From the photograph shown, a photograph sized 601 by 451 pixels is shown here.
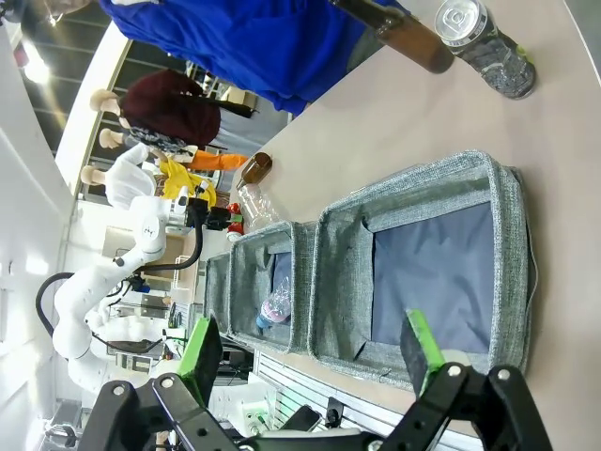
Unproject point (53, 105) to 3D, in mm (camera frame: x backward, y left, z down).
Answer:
(-3962, 3787, -1920)

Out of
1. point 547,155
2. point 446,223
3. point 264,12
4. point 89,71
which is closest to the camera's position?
point 547,155

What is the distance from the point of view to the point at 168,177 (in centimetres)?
263.8

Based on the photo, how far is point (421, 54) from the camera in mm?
396

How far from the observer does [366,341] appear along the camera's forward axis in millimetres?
466

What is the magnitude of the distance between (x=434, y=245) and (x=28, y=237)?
13.916 feet

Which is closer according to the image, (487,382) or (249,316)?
(487,382)

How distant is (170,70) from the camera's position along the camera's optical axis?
2097 mm

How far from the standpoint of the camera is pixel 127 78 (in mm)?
4675

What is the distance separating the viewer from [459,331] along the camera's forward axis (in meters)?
0.341

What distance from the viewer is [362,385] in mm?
469

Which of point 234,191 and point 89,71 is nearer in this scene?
point 234,191

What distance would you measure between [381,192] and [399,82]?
230 millimetres

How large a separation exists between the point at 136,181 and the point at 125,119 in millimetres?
615

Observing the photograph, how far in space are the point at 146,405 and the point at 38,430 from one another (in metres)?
4.965

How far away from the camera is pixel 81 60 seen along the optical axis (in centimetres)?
409.8

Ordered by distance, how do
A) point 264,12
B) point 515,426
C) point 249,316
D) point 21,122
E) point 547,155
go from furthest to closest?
point 21,122 > point 249,316 > point 264,12 > point 547,155 > point 515,426

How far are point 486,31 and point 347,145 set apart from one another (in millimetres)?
391

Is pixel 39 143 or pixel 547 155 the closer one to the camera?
pixel 547 155

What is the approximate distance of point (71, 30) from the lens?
12.740ft

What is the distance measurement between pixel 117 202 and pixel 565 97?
107.74 inches

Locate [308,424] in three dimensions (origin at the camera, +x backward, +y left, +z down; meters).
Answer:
(-0.654, -0.015, 0.413)

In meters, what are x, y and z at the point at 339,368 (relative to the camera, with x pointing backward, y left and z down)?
(-0.401, -0.047, 0.171)
